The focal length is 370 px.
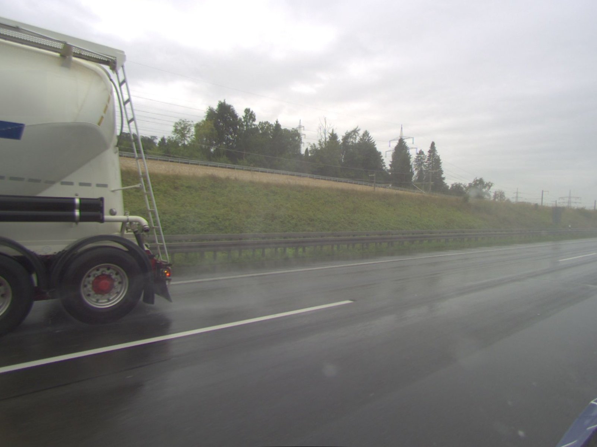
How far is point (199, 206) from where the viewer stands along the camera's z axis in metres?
17.3

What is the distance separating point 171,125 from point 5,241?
2706mm

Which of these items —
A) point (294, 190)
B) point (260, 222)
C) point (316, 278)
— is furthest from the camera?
point (294, 190)

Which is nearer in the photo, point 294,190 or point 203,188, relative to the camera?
point 203,188

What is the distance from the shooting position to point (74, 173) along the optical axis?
5155 mm

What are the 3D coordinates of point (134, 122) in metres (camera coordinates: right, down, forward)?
(-2.40, -1.43, 5.47)

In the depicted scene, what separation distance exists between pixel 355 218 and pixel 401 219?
14.5 feet

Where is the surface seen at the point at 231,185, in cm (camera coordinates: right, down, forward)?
(-381, -213, 2140)

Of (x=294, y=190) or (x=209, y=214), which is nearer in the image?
(x=209, y=214)

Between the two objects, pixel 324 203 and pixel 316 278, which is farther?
pixel 324 203

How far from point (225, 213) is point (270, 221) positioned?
7.61 feet

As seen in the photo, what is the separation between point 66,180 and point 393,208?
25.3 m

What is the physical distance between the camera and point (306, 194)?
80.4 ft

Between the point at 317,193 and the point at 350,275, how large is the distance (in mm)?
15998

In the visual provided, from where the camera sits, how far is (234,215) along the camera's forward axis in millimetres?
17743

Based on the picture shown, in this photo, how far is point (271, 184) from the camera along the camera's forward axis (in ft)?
80.1

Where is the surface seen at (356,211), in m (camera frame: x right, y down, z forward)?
(3.95, -0.81, 24.83)

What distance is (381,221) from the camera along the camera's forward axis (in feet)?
78.9

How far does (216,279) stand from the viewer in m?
8.37

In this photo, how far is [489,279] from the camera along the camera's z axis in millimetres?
9116

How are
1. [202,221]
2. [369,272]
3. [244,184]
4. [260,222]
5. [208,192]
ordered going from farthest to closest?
[244,184]
[208,192]
[260,222]
[202,221]
[369,272]

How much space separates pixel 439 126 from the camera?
2.48 meters

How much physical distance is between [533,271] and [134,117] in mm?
10854
